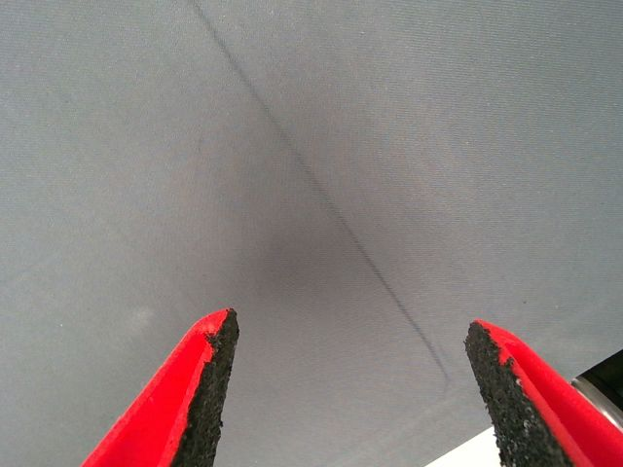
Q1. Pixel (127, 371) is how far from pixel (422, 345)? [centimeters] Digits only.
A1. 18.2

Q2. Pixel (380, 60) is how far from pixel (66, 214)? [centimeters] Digits only.
A2. 17.4

Q3. Pixel (436, 45) is how far from pixel (486, 193)? [centimeters] Digits only.
A3. 8.5

Q4. Out of pixel (380, 60) and pixel (549, 228), which is closer in?
A4. pixel (380, 60)

Q5. camera to pixel (127, 371) distance pls
[centimeters] Digits only.
A5. 21.9

